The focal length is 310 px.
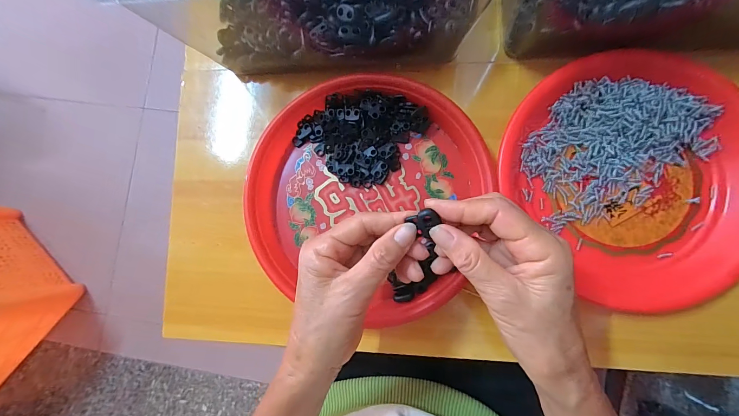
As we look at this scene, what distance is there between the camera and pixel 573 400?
0.19 meters

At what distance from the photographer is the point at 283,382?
214mm

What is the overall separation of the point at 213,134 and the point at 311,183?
0.515 ft

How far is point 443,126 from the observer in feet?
1.06

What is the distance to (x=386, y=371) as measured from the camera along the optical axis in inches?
14.90

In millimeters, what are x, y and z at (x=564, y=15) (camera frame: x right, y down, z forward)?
(172, -170, 275)

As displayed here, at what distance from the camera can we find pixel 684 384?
67.2 cm

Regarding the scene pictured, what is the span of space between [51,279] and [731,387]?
1.71 m

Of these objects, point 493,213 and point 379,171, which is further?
point 379,171

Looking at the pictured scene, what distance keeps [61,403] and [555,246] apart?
1349 millimetres

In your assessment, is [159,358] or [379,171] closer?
[379,171]

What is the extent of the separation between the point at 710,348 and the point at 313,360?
36.4 cm

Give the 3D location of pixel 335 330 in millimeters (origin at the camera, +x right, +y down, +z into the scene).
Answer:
(-22, 78, 199)

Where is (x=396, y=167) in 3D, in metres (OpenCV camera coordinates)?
(0.028, -0.042, 0.323)

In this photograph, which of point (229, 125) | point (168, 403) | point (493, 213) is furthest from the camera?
point (168, 403)

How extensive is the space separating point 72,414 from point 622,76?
1448 mm

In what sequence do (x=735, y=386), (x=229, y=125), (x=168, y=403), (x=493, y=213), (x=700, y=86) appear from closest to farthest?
(x=493, y=213) → (x=700, y=86) → (x=229, y=125) → (x=735, y=386) → (x=168, y=403)

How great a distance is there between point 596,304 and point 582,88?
206 millimetres

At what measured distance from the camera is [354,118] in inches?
12.43

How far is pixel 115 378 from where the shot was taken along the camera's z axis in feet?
2.92

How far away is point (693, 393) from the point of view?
669mm

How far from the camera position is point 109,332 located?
91.2 centimetres

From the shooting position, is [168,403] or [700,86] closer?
[700,86]
